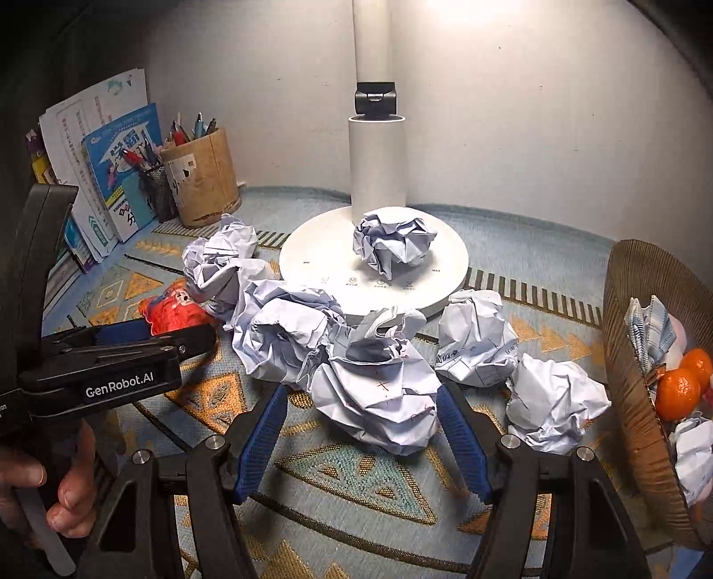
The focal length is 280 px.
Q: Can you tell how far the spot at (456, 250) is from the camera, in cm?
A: 21.4 cm
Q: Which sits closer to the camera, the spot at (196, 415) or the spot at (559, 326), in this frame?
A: the spot at (196, 415)
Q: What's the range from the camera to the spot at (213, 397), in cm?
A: 15.4 cm
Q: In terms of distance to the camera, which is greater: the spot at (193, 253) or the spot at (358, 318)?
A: the spot at (193, 253)
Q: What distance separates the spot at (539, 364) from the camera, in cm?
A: 11.2 cm
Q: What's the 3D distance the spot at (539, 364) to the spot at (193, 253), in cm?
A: 26.4 cm
